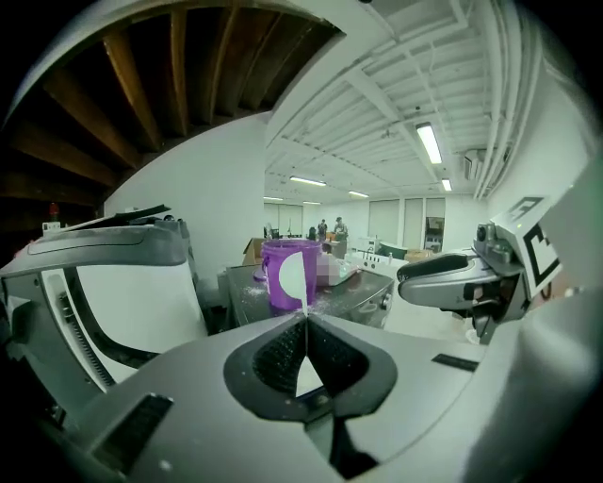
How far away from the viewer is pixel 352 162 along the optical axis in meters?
3.064

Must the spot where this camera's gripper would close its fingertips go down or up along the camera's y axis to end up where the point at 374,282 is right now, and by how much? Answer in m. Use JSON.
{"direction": "down", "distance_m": 0.102}

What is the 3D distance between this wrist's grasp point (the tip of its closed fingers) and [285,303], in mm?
268

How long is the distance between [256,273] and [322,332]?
554 millimetres

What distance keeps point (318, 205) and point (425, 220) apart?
420.4 cm

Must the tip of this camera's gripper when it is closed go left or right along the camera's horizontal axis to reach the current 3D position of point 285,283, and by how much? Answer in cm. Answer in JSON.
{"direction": "left", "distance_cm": 2.4}

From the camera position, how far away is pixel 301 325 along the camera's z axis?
3.84 inches

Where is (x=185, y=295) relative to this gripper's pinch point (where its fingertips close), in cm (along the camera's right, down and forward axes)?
(-34.4, 9.4, 21.7)

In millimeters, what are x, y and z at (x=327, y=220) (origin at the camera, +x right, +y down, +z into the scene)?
(1001, -978, 5800)

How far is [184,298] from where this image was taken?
1.049 ft

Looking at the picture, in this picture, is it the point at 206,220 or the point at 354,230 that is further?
the point at 354,230

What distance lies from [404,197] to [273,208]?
5.082 m

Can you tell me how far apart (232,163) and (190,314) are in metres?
1.558

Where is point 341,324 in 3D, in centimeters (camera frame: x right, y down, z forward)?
(2.7, 5.7, 9.1)

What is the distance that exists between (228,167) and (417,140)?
2.679 metres

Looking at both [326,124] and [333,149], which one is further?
[333,149]

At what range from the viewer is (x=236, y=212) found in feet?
4.948

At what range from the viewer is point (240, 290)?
0.448 metres

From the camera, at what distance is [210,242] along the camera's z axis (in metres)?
1.382

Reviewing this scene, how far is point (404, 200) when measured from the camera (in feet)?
15.483

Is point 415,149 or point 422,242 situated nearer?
point 415,149

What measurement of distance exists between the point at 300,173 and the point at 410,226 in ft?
14.725

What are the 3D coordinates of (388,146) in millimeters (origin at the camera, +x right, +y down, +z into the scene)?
(1563, -1782, 2090)

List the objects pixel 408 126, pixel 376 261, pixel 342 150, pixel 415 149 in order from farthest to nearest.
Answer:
1. pixel 376 261
2. pixel 342 150
3. pixel 415 149
4. pixel 408 126

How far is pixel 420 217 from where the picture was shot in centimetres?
440.0

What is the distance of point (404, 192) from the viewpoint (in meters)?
4.375

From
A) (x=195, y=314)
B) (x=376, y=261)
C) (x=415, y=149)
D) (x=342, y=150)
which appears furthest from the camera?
(x=376, y=261)
